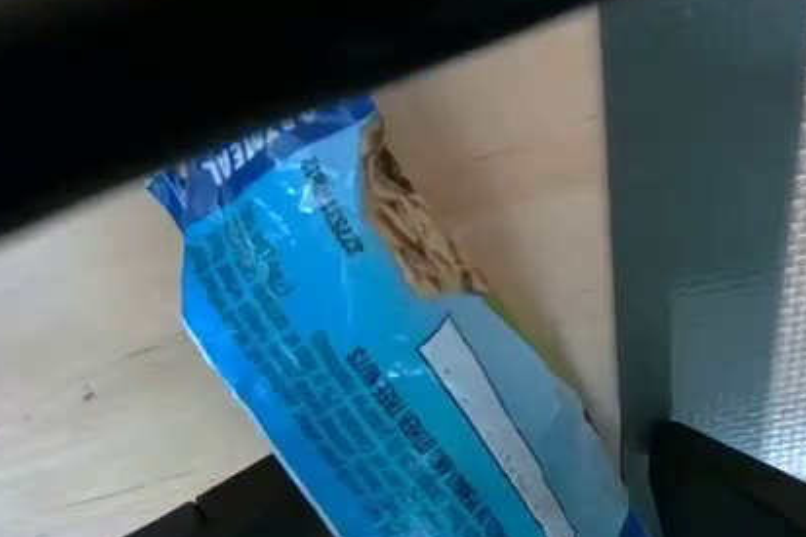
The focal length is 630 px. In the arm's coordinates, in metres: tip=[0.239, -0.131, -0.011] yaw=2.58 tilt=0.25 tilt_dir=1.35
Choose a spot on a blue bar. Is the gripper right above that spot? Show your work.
Blue bar: at (424, 426)
Going straight down, the gripper lands at: (504, 454)
Gap right in the picture ~ -0.015 m
Gap up in the picture ~ 0.025 m
Picture right, in the arm's axes = (cos(yaw), sin(yaw)) = (cos(2.58), sin(2.58)) = (-0.846, 0.533)
Picture up, in the arm's axes = (-sin(yaw), cos(yaw)) = (-0.533, -0.846)
Move = gap right * picture right + gap up * picture up = -0.015 * (-0.846, 0.533) + 0.025 * (-0.533, -0.846) = (-0.001, -0.029) m
Target = tip + move = (0.239, -0.131) + (-0.001, -0.029) = (0.238, -0.160) m
Distance to move = sqrt((-0.001)**2 + (-0.029)**2) = 0.029 m
Lined up (within 0.02 m)? 0.029 >= 0.02, so no
